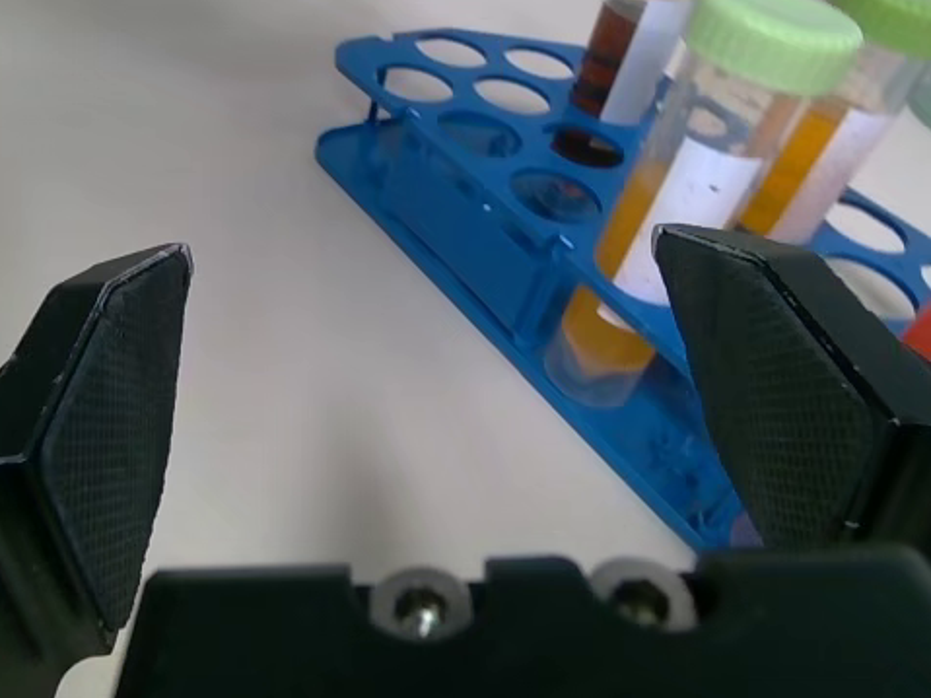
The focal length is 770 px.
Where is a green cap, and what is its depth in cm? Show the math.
Location: (766, 32)
Opposite edges: (697, 4), (848, 66)
Size in pixels = sqrt((848 - 697)^2 + (66 - 4)^2) = 163 px
Actual size: about 3.3 cm
Distance from the camera = focal length * actual size / size in pixels = 770 * 3.3 / 163 = 15.6 cm
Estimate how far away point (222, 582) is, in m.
0.052
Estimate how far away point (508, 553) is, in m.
0.184
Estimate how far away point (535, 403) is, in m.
0.224
